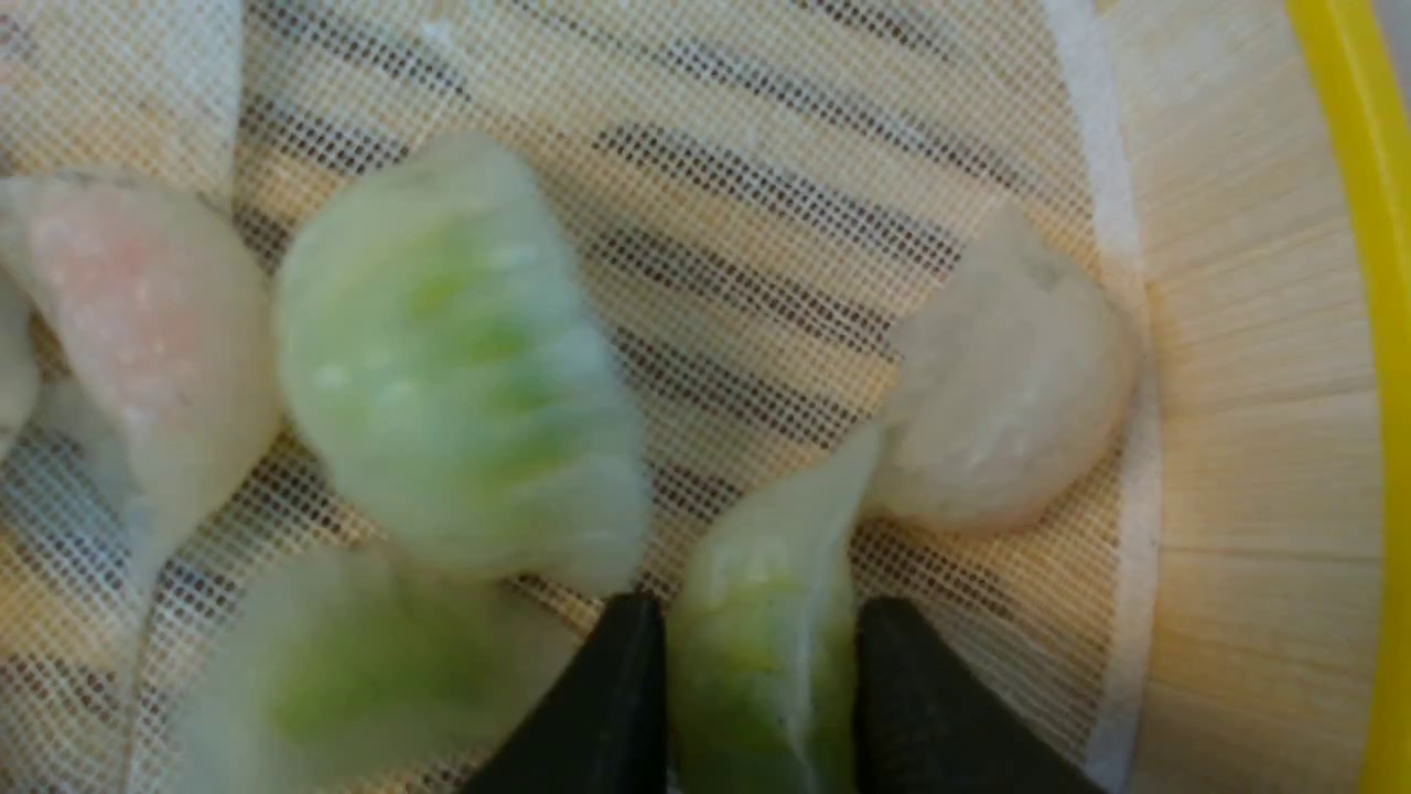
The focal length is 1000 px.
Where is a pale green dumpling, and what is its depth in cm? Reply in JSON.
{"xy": [463, 411], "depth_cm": 9.9}
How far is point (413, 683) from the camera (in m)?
0.109
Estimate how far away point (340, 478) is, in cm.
10.0
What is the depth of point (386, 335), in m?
0.099
